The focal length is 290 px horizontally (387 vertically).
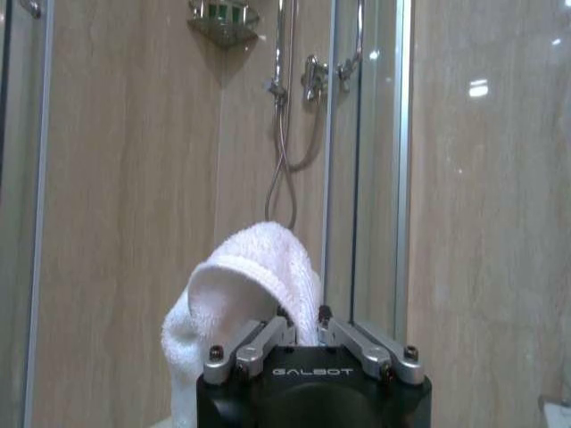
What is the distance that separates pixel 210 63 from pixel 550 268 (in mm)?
1281

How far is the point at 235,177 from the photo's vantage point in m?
1.242

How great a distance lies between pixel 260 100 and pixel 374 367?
45.45 inches

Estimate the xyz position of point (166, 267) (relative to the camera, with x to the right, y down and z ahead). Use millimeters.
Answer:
(-469, 138, 1124)

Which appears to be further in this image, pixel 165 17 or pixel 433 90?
pixel 165 17

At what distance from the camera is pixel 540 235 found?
703 mm

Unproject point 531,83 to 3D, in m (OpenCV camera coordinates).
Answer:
(0.615, -0.258, 0.733)

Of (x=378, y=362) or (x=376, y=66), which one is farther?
(x=376, y=66)

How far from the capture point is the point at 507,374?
2.355 feet

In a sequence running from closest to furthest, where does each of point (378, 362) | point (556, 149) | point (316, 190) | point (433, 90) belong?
point (378, 362) → point (556, 149) → point (433, 90) → point (316, 190)

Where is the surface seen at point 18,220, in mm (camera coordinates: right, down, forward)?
(-703, 3, 759)

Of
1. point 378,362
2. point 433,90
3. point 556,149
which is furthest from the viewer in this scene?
point 433,90

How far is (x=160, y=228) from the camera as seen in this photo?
109.9 cm

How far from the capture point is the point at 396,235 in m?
0.876

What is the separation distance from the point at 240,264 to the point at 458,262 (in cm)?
78.2

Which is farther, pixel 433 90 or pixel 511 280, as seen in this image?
pixel 433 90

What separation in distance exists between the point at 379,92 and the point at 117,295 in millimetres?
1006

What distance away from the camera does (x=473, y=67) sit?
31.65 inches

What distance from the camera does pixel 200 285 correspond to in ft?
0.645

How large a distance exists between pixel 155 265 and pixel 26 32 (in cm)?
61.9

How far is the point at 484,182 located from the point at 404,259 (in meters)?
0.258

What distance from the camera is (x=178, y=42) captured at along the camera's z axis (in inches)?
45.02

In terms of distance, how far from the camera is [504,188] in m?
0.747
